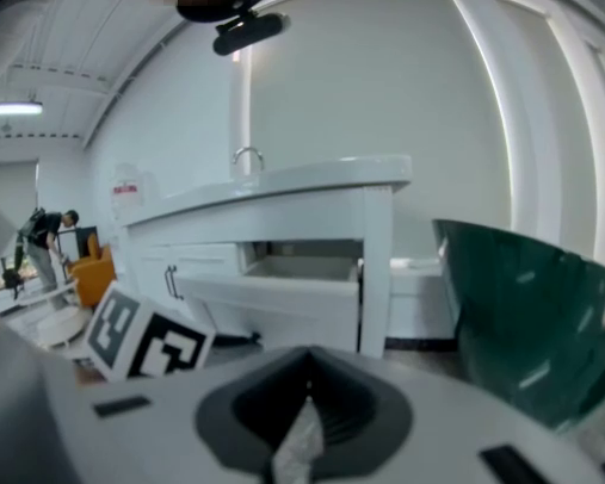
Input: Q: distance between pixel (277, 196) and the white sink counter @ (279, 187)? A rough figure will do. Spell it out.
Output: twenty-one millimetres
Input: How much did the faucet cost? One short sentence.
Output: The photo can't tell me the faucet's price.
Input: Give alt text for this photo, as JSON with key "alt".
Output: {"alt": "Fisheye view from a gripper facing a white counter with an open drawer, with a person in the background"}
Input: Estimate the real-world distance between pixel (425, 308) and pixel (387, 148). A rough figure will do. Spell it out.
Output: eight hundred twenty-two millimetres
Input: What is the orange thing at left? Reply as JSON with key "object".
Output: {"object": "chair"}
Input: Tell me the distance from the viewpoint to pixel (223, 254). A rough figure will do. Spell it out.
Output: four hundred thirty-two millimetres
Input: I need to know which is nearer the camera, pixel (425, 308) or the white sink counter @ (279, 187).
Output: the white sink counter @ (279, 187)
